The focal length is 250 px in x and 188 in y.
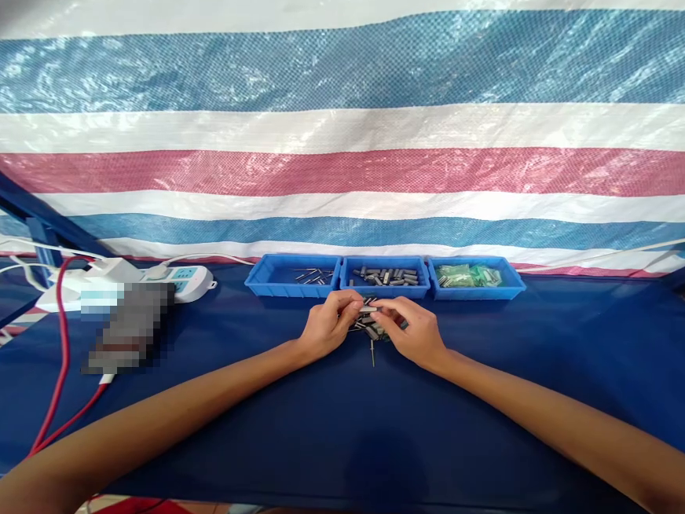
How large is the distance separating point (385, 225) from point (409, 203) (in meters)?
0.062

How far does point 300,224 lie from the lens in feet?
1.400

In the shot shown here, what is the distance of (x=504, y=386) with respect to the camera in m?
0.251

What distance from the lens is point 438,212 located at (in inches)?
14.42

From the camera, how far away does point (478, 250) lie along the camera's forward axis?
42.3 centimetres

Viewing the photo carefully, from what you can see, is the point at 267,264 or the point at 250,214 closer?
the point at 250,214

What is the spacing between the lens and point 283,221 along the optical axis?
42.4cm

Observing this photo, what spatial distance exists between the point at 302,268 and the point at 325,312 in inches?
8.65

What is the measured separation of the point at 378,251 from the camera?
0.447 meters

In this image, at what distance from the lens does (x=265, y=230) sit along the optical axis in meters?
0.448

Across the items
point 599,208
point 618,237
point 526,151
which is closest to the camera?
point 526,151

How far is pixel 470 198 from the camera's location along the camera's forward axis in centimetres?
34.0

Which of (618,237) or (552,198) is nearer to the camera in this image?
(552,198)

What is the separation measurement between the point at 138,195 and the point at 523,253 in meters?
0.657

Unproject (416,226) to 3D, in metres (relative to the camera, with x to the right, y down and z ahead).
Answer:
(0.122, -0.067, 0.390)

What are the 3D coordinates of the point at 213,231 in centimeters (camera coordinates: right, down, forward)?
(-21.5, -5.8, 45.7)

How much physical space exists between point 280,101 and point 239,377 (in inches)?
16.10

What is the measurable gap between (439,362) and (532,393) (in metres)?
0.103

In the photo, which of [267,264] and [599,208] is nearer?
[599,208]

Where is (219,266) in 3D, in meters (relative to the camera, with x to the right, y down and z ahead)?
(-0.255, 0.026, 0.563)

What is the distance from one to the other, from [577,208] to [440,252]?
21.4 centimetres

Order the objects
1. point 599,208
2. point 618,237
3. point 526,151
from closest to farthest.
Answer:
point 526,151 → point 599,208 → point 618,237

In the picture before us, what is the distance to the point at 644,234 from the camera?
341 mm
